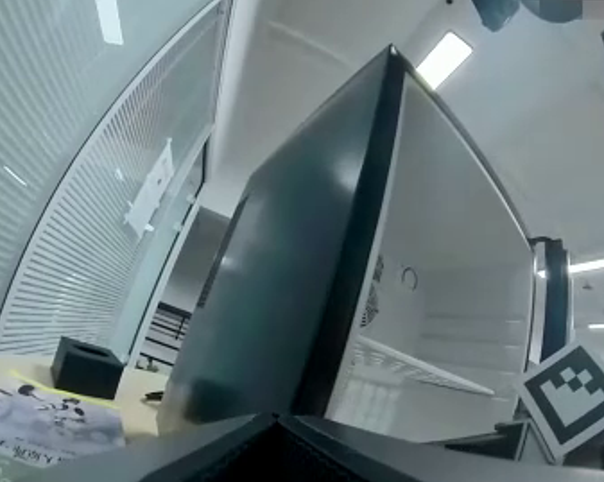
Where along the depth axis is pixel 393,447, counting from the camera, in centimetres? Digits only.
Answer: 7.1
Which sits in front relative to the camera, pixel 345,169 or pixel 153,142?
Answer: pixel 345,169
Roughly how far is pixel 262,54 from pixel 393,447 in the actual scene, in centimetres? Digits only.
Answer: 303.1
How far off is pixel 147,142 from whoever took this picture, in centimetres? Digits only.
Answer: 109.8
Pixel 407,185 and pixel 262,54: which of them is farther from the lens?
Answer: pixel 262,54
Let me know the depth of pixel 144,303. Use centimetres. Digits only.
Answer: 221.1
